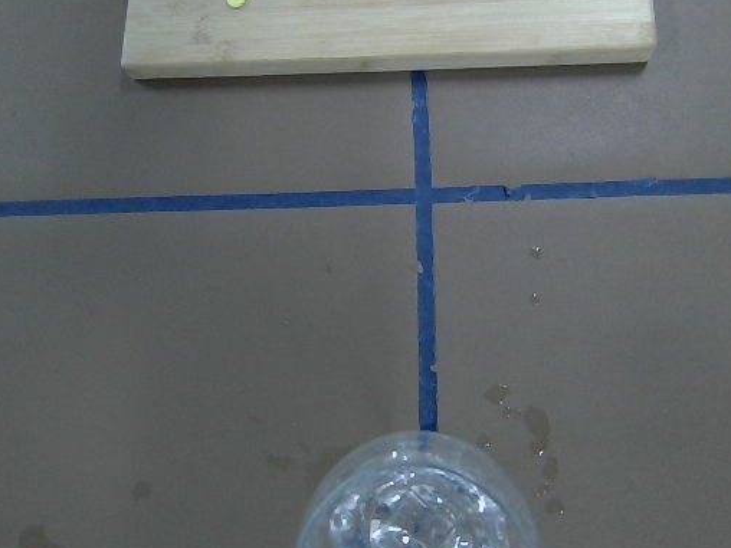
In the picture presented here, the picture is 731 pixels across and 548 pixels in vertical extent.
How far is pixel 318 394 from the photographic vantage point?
378mm

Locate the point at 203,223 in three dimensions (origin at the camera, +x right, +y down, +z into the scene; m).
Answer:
(-0.099, -0.031, 0.409)

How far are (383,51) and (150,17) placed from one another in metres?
0.152

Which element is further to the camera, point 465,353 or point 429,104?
point 429,104

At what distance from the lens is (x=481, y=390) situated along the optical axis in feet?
1.213

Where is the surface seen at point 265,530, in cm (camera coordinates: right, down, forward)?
(-5.4, 13.9, 36.4)

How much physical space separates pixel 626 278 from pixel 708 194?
7.1 cm

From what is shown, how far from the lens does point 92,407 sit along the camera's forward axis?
0.389 m

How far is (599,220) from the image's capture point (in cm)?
38.5

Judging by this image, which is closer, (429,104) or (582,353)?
(582,353)

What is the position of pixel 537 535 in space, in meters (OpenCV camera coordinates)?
(0.091, 0.138, 0.349)

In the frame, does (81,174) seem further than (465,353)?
Yes

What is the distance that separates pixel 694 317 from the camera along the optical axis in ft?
1.205

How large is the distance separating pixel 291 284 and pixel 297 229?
0.111ft

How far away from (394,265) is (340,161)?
0.074 metres

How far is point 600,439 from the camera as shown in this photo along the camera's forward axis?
357 millimetres

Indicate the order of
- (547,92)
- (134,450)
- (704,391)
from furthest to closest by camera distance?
(547,92)
(134,450)
(704,391)

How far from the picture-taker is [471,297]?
382 mm

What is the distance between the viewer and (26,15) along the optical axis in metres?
0.459

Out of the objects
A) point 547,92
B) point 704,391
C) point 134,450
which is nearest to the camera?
point 704,391

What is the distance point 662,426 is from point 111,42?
41.6cm

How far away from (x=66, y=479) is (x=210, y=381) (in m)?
0.096

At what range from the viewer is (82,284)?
0.408 meters
